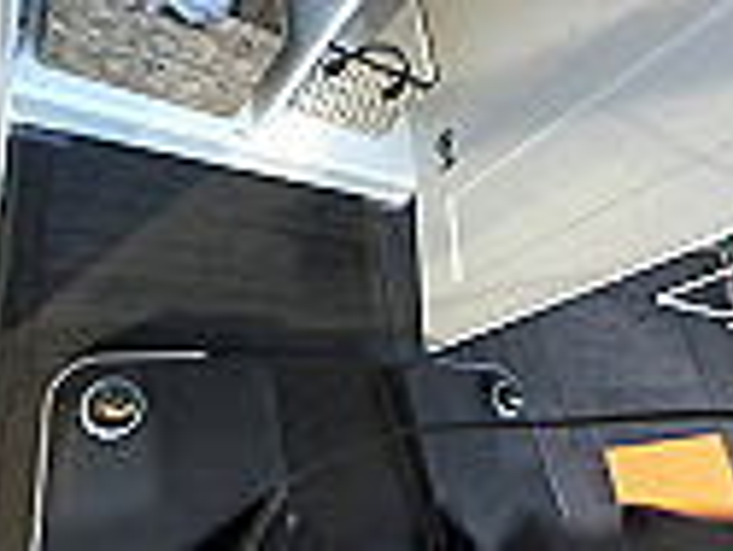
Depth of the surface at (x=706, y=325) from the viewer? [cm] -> It's 181.4 cm away.
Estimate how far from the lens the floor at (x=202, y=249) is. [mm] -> It's 896 mm away.
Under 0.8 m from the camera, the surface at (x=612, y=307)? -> No
